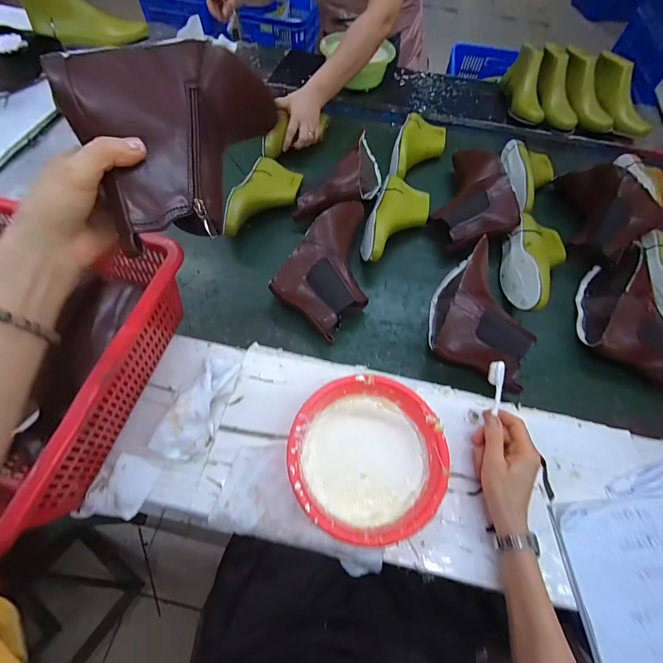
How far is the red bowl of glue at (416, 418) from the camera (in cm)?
43.6
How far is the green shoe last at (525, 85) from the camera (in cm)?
86.3
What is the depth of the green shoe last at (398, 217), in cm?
67.3
